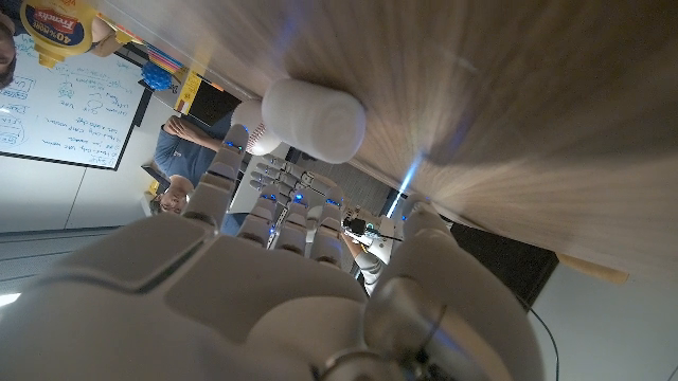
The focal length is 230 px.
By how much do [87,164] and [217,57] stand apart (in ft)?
7.111

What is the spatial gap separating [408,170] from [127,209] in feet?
8.923

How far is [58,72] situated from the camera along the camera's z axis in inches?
54.12

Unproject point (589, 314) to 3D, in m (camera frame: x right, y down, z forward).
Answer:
(1.203, 0.518, 1.109)

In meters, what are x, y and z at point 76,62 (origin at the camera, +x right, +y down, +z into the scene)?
(-1.556, -0.744, 1.420)

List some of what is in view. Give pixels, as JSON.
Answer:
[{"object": "white bandage roll", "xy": [315, 119]}]

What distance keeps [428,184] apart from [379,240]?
174mm

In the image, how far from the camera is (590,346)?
3.533 ft

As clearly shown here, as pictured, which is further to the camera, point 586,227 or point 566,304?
point 566,304

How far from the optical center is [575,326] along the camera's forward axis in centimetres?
113.9

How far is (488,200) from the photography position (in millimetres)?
162

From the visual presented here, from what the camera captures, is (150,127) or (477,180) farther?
(150,127)

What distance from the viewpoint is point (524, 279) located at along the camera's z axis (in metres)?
1.344

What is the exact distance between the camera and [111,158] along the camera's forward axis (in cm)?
173.4

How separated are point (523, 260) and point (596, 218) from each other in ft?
5.429

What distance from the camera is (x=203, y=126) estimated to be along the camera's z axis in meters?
1.526

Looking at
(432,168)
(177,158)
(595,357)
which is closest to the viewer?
(432,168)

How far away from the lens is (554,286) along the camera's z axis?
125.7 centimetres
